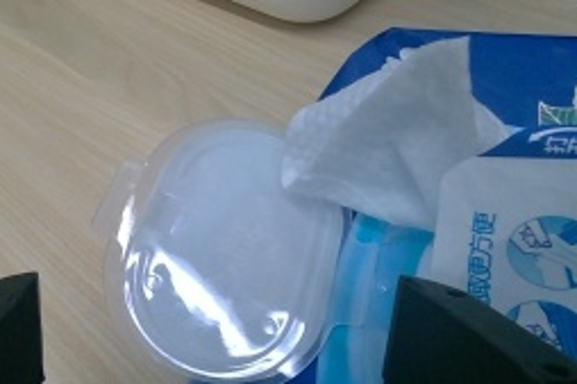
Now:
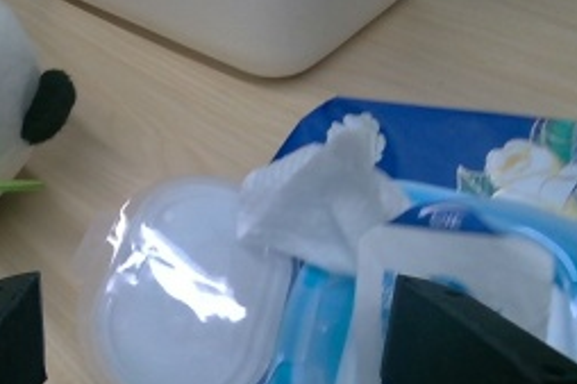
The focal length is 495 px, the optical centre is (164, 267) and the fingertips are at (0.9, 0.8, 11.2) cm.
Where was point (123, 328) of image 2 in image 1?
[154, 290]
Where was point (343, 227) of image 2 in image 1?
[413, 168]
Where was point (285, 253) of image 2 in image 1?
[336, 203]
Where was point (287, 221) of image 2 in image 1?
[343, 165]
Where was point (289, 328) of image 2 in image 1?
[343, 287]
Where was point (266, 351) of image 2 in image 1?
[319, 312]
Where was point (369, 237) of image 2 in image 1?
[455, 173]
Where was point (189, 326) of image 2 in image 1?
[229, 286]
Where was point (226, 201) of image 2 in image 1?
[266, 146]
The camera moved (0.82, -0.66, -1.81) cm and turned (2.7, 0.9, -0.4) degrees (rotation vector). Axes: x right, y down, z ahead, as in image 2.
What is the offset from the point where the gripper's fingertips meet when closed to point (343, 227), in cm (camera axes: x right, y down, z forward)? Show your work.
In image 1: (413, 168)
Lens distortion: small
Corrected for the turn = (413, 168) rotated by (-2.7, -0.9, 0.4) degrees = (402, 194)
Disparity in x = 402 - 343 = 59 px
Pixels from centre = 402 - 164 = 238 px
Depth = (focal length × move right - pixels from centre × move ahead) / disparity = (495 × 0.82 - 238 × (-1.81)) / 59 = (405.9 - (-430.78)) / 59 = 836.68 / 59 = 14.2 cm
Right of the camera = (x - centre x) × depth / focal length = (343 - 164) × 14.2 / 495 = 5.1 cm
Down from the camera = (y - centre y) × depth / focal length = (227 - 267) × 14.2 / 495 = -1.1 cm
From the fingertips = (right, down, depth) - fingertips = (5.1, -1.1, 14.2) - (0.9, 0.8, 11.2) = (4.2, -1.9, 3.0) cm
Would the fingertips close on that exact spot? no
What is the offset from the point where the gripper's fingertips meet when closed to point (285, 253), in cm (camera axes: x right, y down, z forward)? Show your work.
In image 1: (336, 203)
Lens distortion: small
Corrected for the turn = (336, 203) rotated by (-2.7, -0.9, 0.4) degrees = (327, 228)
Disparity in x = 327 - 285 = 42 px
Pixels from centre = 327 - 164 = 163 px
Depth = (focal length × move right - pixels from centre × move ahead) / disparity = (495 × 0.82 - 163 × (-1.81)) / 42 = (405.9 - (-295.03)) / 42 = 700.93 / 42 = 16.7 cm
Right of the camera = (x - centre x) × depth / focal length = (285 - 164) × 16.7 / 495 = 4.1 cm
Down from the camera = (y - centre y) × depth / focal length = (253 - 267) × 16.7 / 495 = -0.5 cm
From the fingertips = (right, down, depth) - fingertips = (4.1, -0.5, 16.7) - (0.9, 0.8, 11.2) = (3.2, -1.3, 5.5) cm
Would the fingertips close on that exact spot? no
